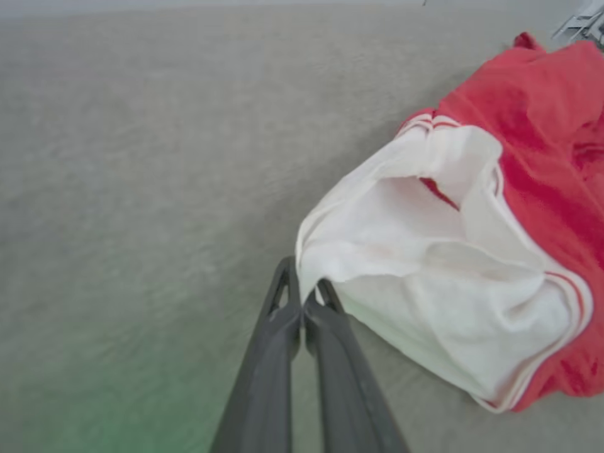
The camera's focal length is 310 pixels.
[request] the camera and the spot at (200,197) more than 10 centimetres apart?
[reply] Yes.
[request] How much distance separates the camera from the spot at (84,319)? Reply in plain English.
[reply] Roughly 12.8 centimetres from the viewpoint.
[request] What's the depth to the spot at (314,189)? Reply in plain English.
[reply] I'd say 18.6 centimetres.
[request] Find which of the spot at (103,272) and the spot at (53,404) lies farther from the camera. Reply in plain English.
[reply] It would be the spot at (103,272).
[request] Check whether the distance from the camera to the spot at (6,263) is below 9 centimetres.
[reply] No.
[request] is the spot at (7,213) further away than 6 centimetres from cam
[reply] Yes.
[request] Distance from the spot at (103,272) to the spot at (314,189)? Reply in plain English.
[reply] They're about 11.5 centimetres apart.
